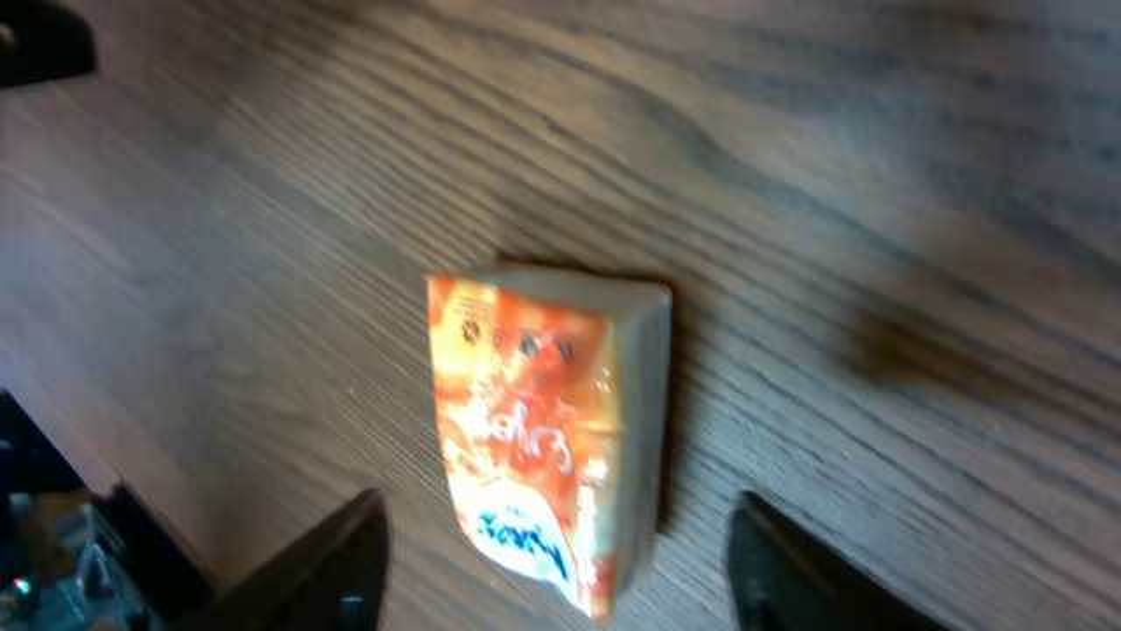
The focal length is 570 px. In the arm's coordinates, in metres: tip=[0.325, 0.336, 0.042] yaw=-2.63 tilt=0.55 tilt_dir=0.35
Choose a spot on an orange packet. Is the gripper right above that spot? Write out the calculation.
Orange packet: at (550, 335)
Spot straight below the gripper: (620, 449)
Gap right in the image ≈ -0.016 m
Gap up in the image ≈ 0.021 m
Image right, in the arm's axes = (cos(yaw), sin(yaw)) = (cos(-2.63), sin(-2.63)) = (-0.872, -0.490)
Image up, in the arm's axes = (-sin(yaw), cos(yaw)) = (0.490, -0.872)
Move = gap right · image right + gap up · image up = -0.016 · (-0.872, -0.490) + 0.021 · (0.490, -0.872) = (0.024, -0.010) m
Goal = tip + move = (0.325, 0.336) + (0.024, -0.010) = (0.349, 0.326) m
Distance to move = √(0.024² + (-0.010)²) = 0.026 m
Lined up (within 0.02 m)? 0.026 ≥ 0.02, so no
